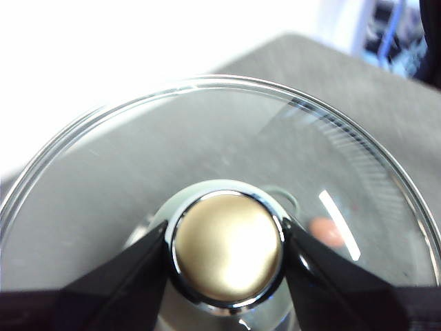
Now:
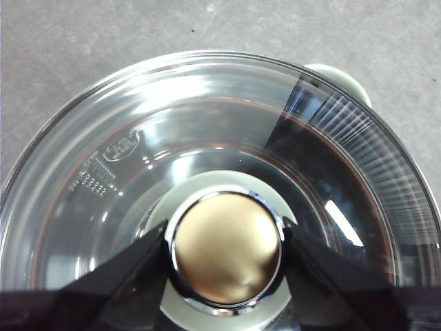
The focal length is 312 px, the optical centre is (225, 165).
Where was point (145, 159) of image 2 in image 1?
hidden
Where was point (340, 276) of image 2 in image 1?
on the gripper
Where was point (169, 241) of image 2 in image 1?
moved
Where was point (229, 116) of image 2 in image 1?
hidden
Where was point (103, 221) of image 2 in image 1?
hidden
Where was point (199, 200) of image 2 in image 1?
moved
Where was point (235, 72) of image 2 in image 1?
hidden
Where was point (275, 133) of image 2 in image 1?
hidden
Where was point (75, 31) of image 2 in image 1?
[145, 172]
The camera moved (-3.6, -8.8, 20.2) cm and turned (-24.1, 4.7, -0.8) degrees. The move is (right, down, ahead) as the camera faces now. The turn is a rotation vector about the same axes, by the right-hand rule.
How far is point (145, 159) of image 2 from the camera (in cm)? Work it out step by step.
In image 1: hidden, so can't triangulate
Depth by eye ≈ 21.1 cm
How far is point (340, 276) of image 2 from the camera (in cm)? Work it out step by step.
In image 1: it moves with the camera, so can't triangulate
Depth by eye ≈ 8.6 cm
